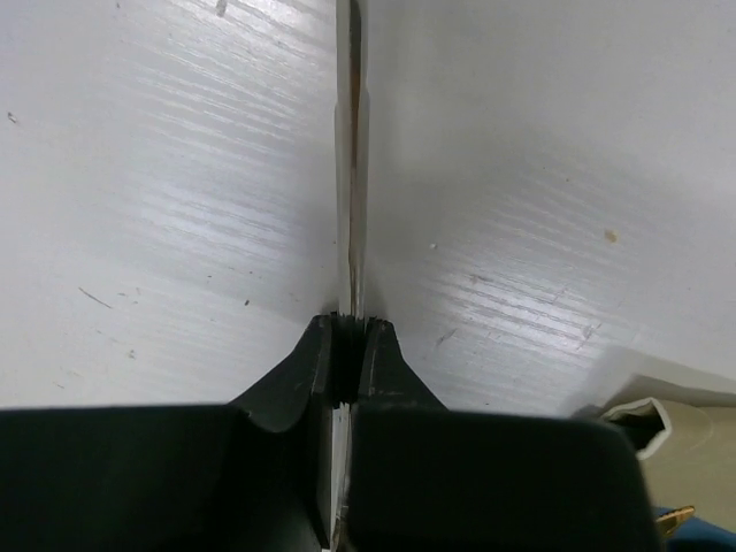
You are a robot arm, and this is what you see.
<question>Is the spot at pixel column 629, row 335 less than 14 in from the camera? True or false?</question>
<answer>true</answer>
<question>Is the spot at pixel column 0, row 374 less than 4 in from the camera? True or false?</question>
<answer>false</answer>
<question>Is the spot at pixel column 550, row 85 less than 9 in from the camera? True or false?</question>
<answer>true</answer>
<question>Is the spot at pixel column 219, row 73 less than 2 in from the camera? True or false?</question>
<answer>false</answer>
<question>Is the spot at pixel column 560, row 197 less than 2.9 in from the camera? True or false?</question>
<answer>false</answer>
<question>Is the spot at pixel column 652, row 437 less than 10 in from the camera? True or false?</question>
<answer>true</answer>
